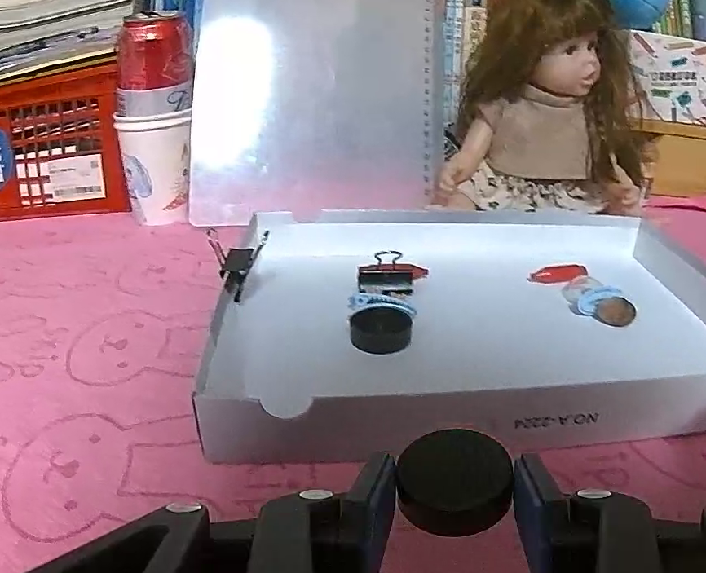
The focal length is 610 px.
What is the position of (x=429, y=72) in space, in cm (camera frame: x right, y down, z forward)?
(6.5, -19.6, 53.1)

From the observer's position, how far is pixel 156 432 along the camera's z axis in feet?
0.87

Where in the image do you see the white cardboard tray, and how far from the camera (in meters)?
(509, 416), 0.237 meters

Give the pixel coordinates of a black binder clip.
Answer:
[386,280]

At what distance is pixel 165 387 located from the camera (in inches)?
11.64

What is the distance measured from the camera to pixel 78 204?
567 millimetres

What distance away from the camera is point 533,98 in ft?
1.64

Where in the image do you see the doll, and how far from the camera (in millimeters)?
(547, 133), 510 millimeters

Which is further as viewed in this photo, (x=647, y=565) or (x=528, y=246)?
(x=528, y=246)

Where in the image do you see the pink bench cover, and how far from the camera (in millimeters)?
(13, 395), 286 millimeters

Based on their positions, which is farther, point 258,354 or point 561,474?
point 258,354

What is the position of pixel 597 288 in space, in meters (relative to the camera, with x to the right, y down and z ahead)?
(0.164, 0.001, 0.389)

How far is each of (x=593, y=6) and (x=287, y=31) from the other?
27.0cm

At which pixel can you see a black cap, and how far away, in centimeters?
(454,492), 12.3 centimeters

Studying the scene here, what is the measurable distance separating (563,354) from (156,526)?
27.4cm

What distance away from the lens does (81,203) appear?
566 millimetres

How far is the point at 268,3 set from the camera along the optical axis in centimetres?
51.0

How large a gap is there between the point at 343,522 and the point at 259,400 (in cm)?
13.7

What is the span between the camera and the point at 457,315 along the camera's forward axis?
1.172ft

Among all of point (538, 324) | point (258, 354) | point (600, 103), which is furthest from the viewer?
point (600, 103)

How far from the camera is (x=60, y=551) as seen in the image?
0.20 m

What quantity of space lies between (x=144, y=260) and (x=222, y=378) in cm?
21.3
